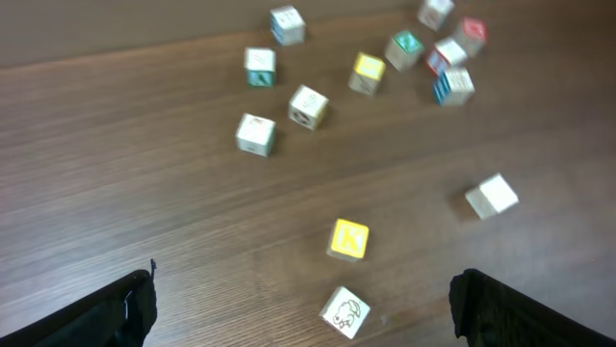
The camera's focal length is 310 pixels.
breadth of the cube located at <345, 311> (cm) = 3.3
